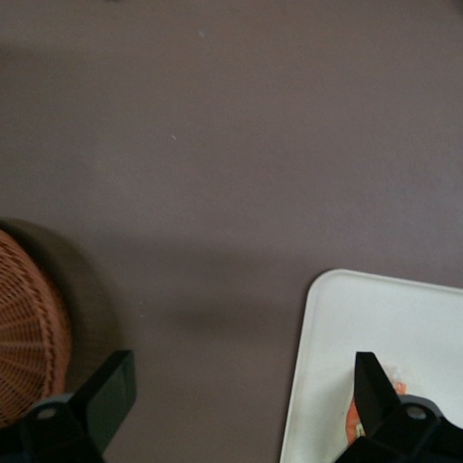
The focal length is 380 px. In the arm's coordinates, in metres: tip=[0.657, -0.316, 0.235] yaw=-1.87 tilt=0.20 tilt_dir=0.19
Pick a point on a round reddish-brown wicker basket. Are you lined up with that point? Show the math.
Round reddish-brown wicker basket: at (16, 322)
Going straight down, the gripper lands at: (283, 288)
Gap right in the image ≈ -0.288 m
Gap up in the image ≈ -0.036 m
Image right, in the arm's axes = (cos(yaw), sin(yaw)) = (cos(-1.87), sin(-1.87)) = (-0.295, -0.956)
Image up, in the arm's axes = (-sin(yaw), cos(yaw)) = (0.956, -0.295)
Move = gap right × image right + gap up × image up = -0.288 × (-0.295, -0.956) + (-0.036) × (0.956, -0.295) = (0.051, 0.286) m
Goal = tip + move = (0.657, -0.316) + (0.051, 0.286) = (0.708, -0.030) m
Length of the move = √(0.051² + 0.286²) = 0.291 m
Lined up (within 0.02 m)? 0.291 ≥ 0.02, so no
